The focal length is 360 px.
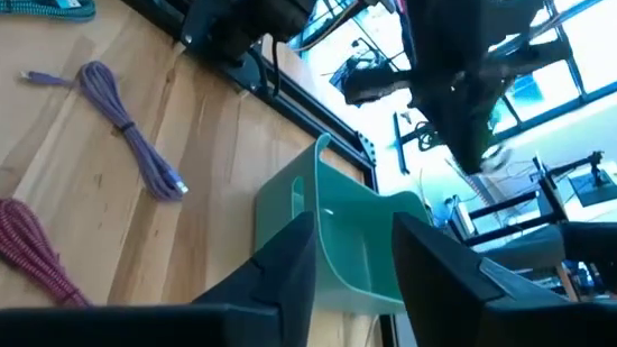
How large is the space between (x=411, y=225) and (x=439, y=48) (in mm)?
229

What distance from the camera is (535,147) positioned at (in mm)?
3854

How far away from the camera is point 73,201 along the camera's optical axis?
310mm

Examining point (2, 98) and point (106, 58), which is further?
point (106, 58)

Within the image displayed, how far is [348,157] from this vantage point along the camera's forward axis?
0.693 meters

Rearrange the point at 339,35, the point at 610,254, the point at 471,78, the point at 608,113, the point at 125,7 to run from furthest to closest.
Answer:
the point at 608,113
the point at 339,35
the point at 610,254
the point at 125,7
the point at 471,78

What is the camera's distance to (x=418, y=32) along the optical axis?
0.281 meters

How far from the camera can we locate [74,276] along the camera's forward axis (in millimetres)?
290

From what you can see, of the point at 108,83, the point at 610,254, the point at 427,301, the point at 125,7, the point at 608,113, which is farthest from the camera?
the point at 608,113

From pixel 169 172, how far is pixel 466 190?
372.2 centimetres

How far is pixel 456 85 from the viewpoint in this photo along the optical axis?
0.911 feet

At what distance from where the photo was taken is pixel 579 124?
145.42 inches

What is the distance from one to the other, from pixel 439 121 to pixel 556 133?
14.361ft

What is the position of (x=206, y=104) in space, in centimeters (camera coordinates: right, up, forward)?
(-13.1, 8.9, 47.2)

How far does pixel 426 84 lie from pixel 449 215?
337.8 cm

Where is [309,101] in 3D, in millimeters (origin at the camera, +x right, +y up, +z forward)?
(2, 127, 640)

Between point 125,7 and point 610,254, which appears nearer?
point 125,7

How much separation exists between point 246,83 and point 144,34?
0.461ft

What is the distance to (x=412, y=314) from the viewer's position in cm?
8.7

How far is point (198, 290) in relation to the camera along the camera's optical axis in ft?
1.194

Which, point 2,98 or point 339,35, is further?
point 339,35

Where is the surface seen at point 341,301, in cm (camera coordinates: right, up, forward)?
(3.9, -14.8, 42.4)

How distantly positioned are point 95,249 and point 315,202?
196 mm
